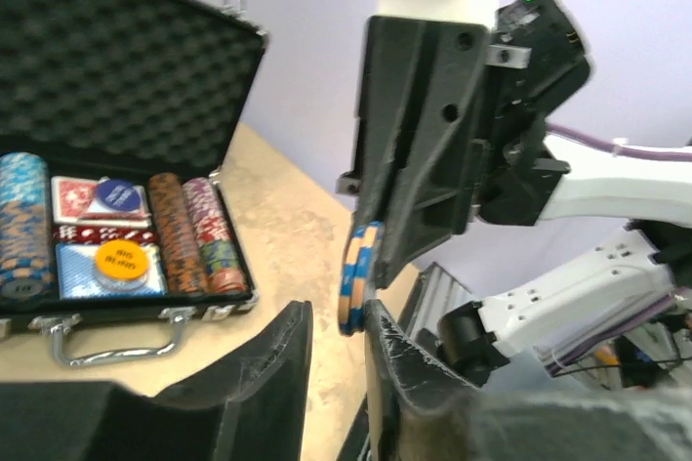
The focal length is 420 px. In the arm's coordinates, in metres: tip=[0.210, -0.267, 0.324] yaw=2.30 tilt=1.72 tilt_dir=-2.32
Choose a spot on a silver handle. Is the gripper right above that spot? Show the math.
Silver handle: at (56, 326)
Spot straight below the gripper: (337, 309)
Gap right in the picture ≈ -0.129 m
Gap up in the picture ≈ 0.134 m, ignoring height (the point only appears below the landing spot because of the viewpoint)
Picture right, in the arm's axes = (cos(yaw), sin(yaw)) = (cos(2.30), sin(2.30)) = (-0.666, 0.746)
Picture up, in the arm's axes = (-sin(yaw), cos(yaw)) = (-0.746, -0.666)
Move = gap right · picture right + gap up · picture up = -0.129 · (-0.666, 0.746) + 0.134 · (-0.746, -0.666) = (-0.014, -0.185) m
New position = tip + move = (0.210, -0.267) + (-0.014, -0.185) = (0.196, -0.452) m
Distance to move = √((-0.014)² + (-0.185)²) = 0.186 m
Lined up (within 0.02 m)? 0.186 ≥ 0.02, so no
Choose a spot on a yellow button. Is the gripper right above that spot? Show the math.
Yellow button: at (121, 261)
Spot straight below the gripper: (337, 309)
Gap right in the picture ≈ -0.114 m
Gap up in the picture ≈ 0.218 m
Picture right, in the arm's axes = (cos(yaw), sin(yaw)) = (cos(2.30), sin(2.30)) = (-0.666, 0.746)
Picture up, in the arm's axes = (-sin(yaw), cos(yaw)) = (-0.746, -0.666)
Move = gap right · picture right + gap up · picture up = -0.114 · (-0.666, 0.746) + 0.218 · (-0.746, -0.666) = (-0.087, -0.230) m
New position = tip + move = (0.210, -0.267) + (-0.087, -0.230) = (0.123, -0.497) m
Distance to move = √((-0.087)² + (-0.230)²) = 0.246 m
Lined up (within 0.02 m)? 0.246 ≥ 0.02, so no
